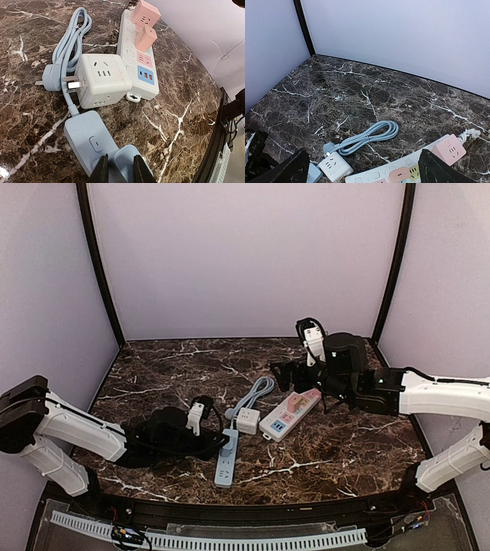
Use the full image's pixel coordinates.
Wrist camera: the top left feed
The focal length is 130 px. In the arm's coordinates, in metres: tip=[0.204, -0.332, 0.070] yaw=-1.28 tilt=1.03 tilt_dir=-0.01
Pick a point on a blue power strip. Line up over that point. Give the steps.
Blue power strip: at (86, 139)
Where the gripper would land: (121, 161)
Error right in the image: about -0.020 m
Error up in the image: about 0.023 m
Image right, in the arm's axes = (cos(yaw), sin(yaw)) = (cos(-1.28), sin(-1.28)) = (0.287, -0.958)
Image up, in the arm's axes = (-sin(yaw), cos(yaw)) = (0.958, 0.287)
Move = error right * image right + error up * image up = -0.020 * (0.287, -0.958) + 0.023 * (0.958, 0.287) = (0.016, 0.026) m
New position = tip + move = (0.204, -0.332) + (0.016, 0.026) = (0.220, -0.306) m
Distance to move = sqrt(0.016^2 + 0.026^2) = 0.031 m
Lined up to begin with (within 0.02 m)? 0.031 >= 0.02, so no
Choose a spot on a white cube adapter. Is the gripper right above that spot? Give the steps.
White cube adapter: at (101, 80)
Where the gripper would land: (121, 161)
Error right in the image: about -0.015 m
Error up in the image: about 0.083 m
Image right, in the arm's axes = (cos(yaw), sin(yaw)) = (cos(-1.28), sin(-1.28)) = (0.287, -0.958)
Image up, in the arm's axes = (-sin(yaw), cos(yaw)) = (0.958, 0.287)
Move = error right * image right + error up * image up = -0.015 * (0.287, -0.958) + 0.083 * (0.958, 0.287) = (0.075, 0.038) m
New position = tip + move = (0.204, -0.332) + (0.075, 0.038) = (0.279, -0.294) m
Distance to move = sqrt(0.075^2 + 0.038^2) = 0.084 m
Lined up (within 0.02 m)? 0.084 >= 0.02, so no
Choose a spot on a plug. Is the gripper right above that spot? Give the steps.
Plug: at (52, 78)
Where the gripper would land: (121, 161)
Error right in the image: about -0.072 m
Error up in the image: about 0.088 m
Image right, in the arm's axes = (cos(yaw), sin(yaw)) = (cos(-1.28), sin(-1.28)) = (0.287, -0.958)
Image up, in the arm's axes = (-sin(yaw), cos(yaw)) = (0.958, 0.287)
Move = error right * image right + error up * image up = -0.072 * (0.287, -0.958) + 0.088 * (0.958, 0.287) = (0.064, 0.094) m
New position = tip + move = (0.204, -0.332) + (0.064, 0.094) = (0.268, -0.238) m
Distance to move = sqrt(0.064^2 + 0.094^2) = 0.114 m
Lined up (within 0.02 m)? 0.114 >= 0.02, so no
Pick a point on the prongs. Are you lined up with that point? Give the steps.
Prongs: at (38, 82)
Where the gripper would land: (121, 161)
Error right in the image: about -0.093 m
Error up in the image: about 0.091 m
Image right, in the arm's axes = (cos(yaw), sin(yaw)) = (cos(-1.28), sin(-1.28)) = (0.287, -0.958)
Image up, in the arm's axes = (-sin(yaw), cos(yaw)) = (0.958, 0.287)
Move = error right * image right + error up * image up = -0.093 * (0.287, -0.958) + 0.091 * (0.958, 0.287) = (0.060, 0.115) m
New position = tip + move = (0.204, -0.332) + (0.060, 0.115) = (0.264, -0.217) m
Distance to move = sqrt(0.060^2 + 0.115^2) = 0.130 m
Lined up (within 0.02 m)? 0.130 >= 0.02, so no
